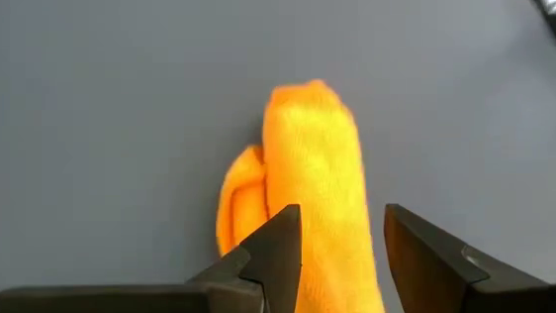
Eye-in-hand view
what depth is the towel located at (311, 171) at
A. 30.7 cm
B. 3.9 cm
C. 7.7 cm
D. 15.4 cm
=> D. 15.4 cm
am I lined up on the towel located at (311, 171) to within 3 cm
A. No
B. Yes
=> B. Yes
